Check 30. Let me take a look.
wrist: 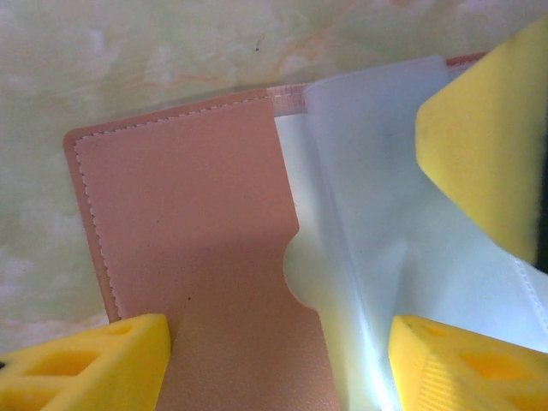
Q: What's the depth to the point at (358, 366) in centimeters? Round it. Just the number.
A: 10
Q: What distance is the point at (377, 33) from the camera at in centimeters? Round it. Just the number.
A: 11
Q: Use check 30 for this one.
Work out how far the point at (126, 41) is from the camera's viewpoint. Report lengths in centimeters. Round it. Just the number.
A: 10
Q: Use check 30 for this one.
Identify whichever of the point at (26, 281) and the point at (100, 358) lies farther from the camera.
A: point at (26, 281)
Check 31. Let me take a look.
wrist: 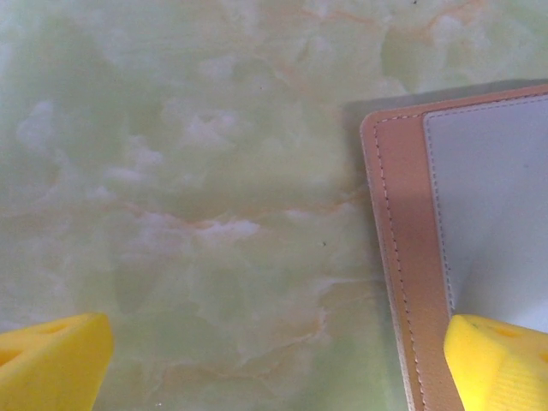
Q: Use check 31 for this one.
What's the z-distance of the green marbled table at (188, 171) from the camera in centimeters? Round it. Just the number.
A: 10
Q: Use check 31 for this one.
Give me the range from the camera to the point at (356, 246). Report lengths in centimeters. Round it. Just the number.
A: 10
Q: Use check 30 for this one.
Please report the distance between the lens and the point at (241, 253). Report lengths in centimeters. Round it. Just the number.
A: 10
